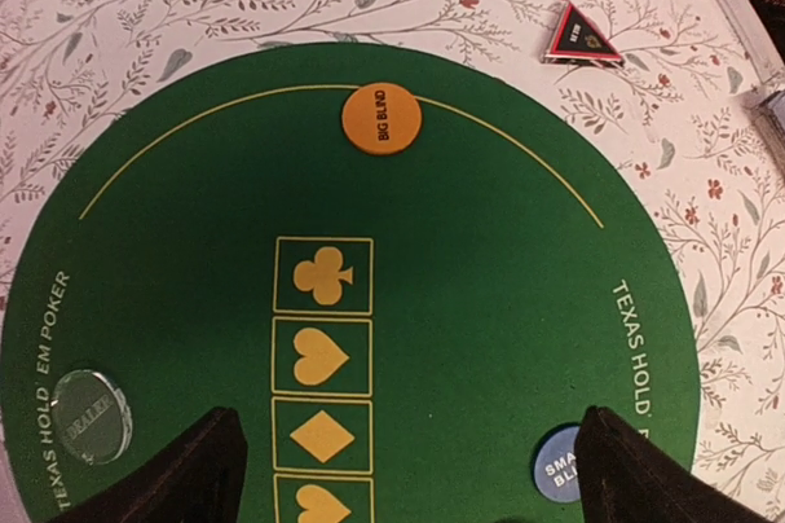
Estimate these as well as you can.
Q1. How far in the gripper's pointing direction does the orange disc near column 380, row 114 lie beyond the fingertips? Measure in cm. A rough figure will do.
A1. about 20 centimetres

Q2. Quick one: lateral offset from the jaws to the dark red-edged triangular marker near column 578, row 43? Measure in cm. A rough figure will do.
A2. 12 centimetres right

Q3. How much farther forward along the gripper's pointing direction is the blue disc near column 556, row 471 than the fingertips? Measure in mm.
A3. about 68 millimetres

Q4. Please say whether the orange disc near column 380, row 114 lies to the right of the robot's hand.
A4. no

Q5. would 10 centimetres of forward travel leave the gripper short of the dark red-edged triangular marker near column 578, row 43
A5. yes

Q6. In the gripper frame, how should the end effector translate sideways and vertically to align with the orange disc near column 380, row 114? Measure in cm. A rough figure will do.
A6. 2 centimetres left, then 3 centimetres up

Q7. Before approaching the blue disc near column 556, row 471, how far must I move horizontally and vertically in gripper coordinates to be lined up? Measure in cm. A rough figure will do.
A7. 8 centimetres right, then 14 centimetres down

